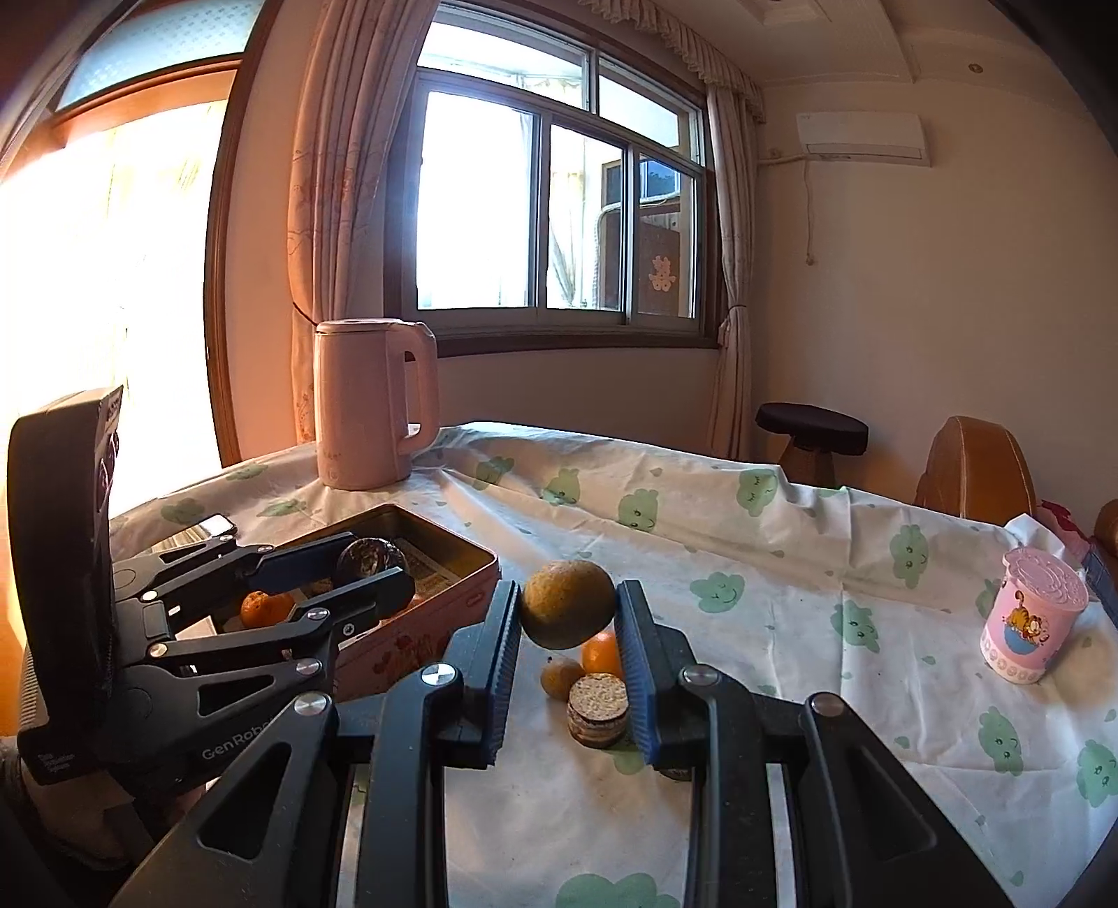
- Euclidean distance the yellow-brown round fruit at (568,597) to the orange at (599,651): 0.15 metres
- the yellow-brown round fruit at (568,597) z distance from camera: 0.11 metres
